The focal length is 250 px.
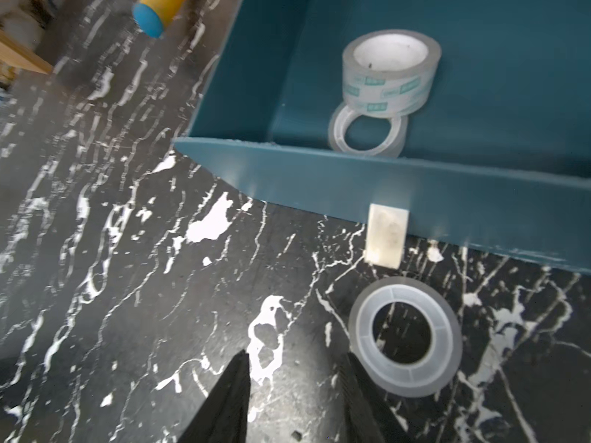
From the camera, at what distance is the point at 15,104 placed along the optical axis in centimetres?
35.5

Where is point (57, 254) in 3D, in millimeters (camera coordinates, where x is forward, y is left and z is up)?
(226, 218, -28)

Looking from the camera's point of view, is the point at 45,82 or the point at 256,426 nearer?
the point at 256,426

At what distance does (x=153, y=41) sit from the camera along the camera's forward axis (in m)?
0.27

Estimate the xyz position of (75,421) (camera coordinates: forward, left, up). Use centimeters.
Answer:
(16.9, 15.2, -13.0)

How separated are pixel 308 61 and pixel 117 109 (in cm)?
20.9

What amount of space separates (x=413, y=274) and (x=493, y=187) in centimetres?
6.8

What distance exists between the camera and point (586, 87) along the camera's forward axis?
4.58 inches

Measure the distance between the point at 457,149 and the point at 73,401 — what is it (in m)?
0.29

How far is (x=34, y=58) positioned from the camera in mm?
333

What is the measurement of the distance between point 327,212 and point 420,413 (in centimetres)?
9.7

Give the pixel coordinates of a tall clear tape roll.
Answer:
(390, 73)

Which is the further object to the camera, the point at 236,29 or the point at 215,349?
the point at 215,349

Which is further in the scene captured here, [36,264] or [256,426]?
[36,264]

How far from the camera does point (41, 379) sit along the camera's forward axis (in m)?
0.19

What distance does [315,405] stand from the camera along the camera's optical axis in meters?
0.12

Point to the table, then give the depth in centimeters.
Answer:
[143, 268], 18.6 centimeters

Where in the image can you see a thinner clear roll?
(368, 131)

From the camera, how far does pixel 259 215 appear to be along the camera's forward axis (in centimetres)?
16.4

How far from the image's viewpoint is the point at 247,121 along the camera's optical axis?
0.15 m
